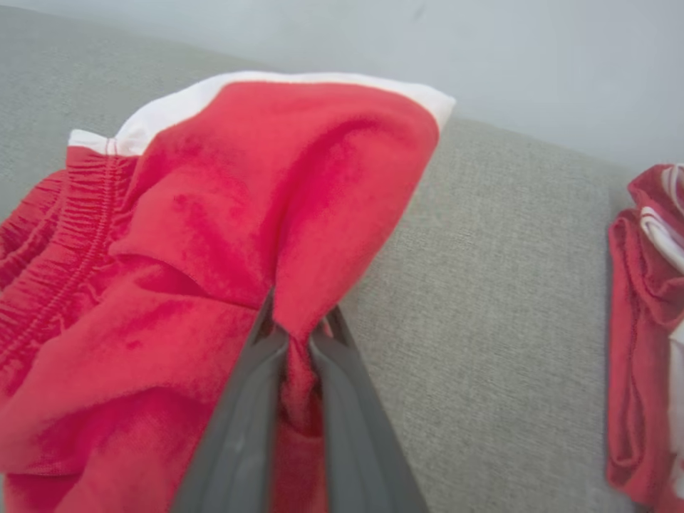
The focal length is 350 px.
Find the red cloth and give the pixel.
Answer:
(255, 235)

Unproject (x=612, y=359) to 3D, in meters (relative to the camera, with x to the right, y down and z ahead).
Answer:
(0.113, 0.043, 0.153)

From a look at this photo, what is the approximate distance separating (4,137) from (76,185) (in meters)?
0.07

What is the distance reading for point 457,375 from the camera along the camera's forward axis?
14.3 centimetres

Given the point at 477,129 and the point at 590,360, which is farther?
the point at 477,129

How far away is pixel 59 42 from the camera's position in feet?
0.70

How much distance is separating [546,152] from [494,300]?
12.3 centimetres

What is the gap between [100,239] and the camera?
0.13 meters

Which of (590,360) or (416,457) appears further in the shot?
(590,360)

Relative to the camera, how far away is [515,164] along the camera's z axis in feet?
0.71

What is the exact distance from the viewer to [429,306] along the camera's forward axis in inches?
6.10

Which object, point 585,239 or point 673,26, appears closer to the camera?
point 585,239

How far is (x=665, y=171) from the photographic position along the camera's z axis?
0.18 m

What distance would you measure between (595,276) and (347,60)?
310 millimetres

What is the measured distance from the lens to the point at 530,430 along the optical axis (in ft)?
0.45

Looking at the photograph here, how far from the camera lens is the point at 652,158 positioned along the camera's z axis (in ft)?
1.16

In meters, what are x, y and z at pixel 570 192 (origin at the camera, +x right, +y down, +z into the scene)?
(0.131, -0.037, 0.210)

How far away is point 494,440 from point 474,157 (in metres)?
0.15
